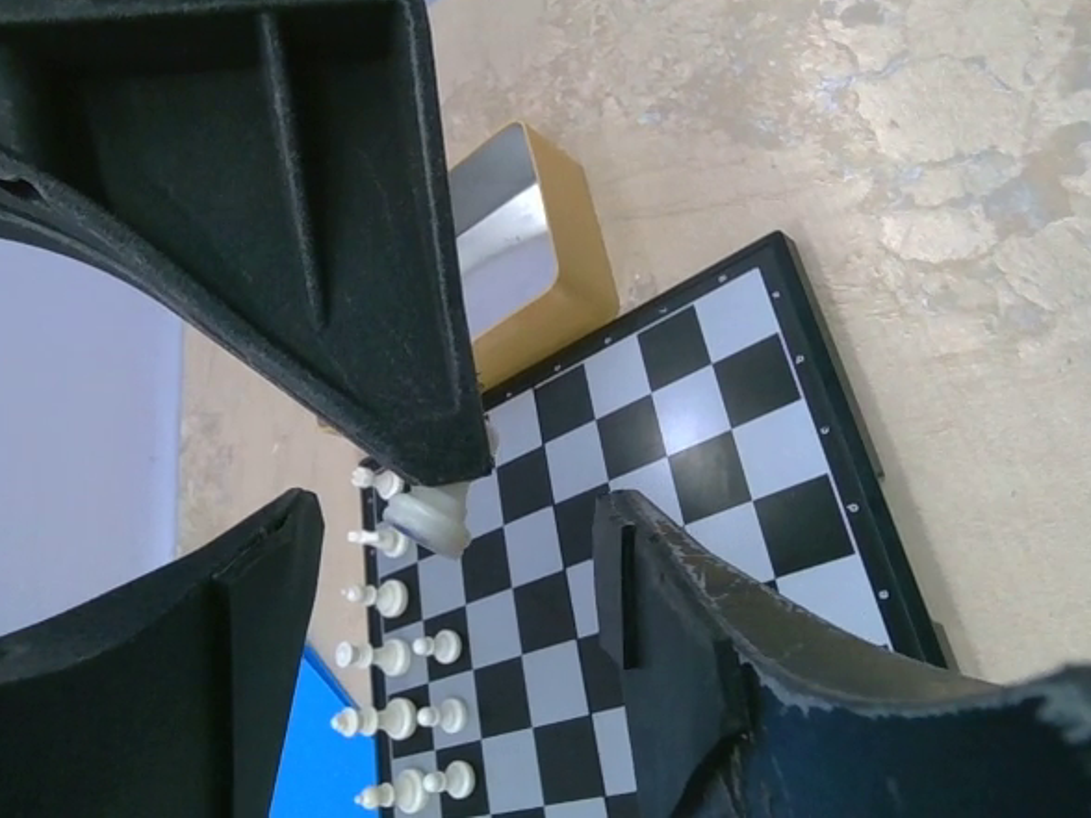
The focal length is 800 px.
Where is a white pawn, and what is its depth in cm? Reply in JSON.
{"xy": [385, 596], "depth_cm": 43.2}
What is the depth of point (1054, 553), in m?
0.259
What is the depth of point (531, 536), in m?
0.385
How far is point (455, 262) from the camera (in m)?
0.135
